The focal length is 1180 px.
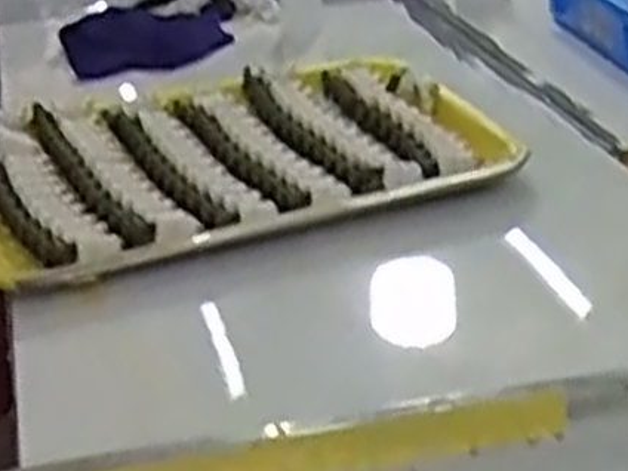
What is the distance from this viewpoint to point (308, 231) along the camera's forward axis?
72.5 cm

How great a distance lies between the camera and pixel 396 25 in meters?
1.099

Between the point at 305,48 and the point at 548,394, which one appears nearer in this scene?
the point at 548,394

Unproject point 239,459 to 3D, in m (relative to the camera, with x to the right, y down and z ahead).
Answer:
(-0.032, 0.097, 0.514)

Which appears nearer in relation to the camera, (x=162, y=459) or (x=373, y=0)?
(x=162, y=459)

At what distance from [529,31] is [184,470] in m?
0.685

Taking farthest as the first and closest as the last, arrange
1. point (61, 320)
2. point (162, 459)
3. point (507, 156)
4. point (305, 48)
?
point (305, 48)
point (507, 156)
point (61, 320)
point (162, 459)

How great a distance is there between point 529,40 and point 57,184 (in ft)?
1.570

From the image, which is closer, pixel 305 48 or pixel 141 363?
pixel 141 363

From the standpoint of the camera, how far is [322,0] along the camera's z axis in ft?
3.723

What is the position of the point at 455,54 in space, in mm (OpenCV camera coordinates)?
(123, -158, 1027)

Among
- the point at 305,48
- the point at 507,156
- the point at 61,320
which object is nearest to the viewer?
the point at 61,320

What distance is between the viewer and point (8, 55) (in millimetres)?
1142

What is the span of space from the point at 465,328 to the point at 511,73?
33.19 inches

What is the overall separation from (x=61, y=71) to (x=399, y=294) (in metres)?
0.873

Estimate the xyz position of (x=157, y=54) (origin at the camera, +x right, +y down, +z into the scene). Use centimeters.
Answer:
(-14.7, -17.1, 111.8)

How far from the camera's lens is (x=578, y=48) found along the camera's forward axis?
1.040m

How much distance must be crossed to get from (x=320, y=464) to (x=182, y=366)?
25.7cm

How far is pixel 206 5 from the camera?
118.9 centimetres

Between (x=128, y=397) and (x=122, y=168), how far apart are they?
16.0cm

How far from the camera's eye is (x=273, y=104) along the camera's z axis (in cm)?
88.5

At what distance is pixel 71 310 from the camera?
682 mm

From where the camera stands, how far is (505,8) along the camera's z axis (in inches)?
44.92
